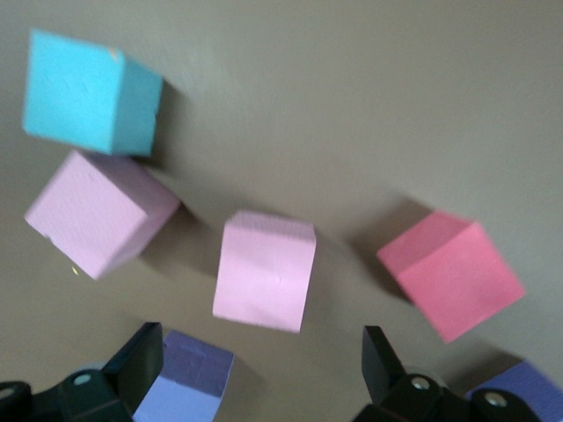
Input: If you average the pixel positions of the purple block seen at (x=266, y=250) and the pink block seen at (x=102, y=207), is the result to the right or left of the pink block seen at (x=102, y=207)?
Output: right
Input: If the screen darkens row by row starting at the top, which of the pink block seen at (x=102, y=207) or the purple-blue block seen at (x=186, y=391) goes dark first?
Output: the pink block
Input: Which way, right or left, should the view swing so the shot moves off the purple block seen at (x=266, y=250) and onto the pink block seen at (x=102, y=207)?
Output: left
